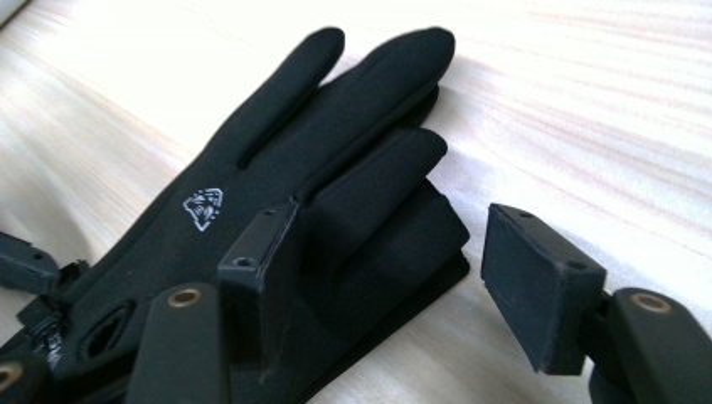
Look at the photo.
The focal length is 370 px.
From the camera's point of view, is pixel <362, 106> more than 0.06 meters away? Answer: Yes
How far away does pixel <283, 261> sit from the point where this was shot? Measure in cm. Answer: Approx. 8.2 centimeters
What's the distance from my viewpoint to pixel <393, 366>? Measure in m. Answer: Approx. 0.115 meters
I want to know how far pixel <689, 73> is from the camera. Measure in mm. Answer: Approx. 126 millimeters
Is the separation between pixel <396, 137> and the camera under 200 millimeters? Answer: Yes
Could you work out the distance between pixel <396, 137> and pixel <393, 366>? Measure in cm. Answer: Approx. 7.2 centimeters
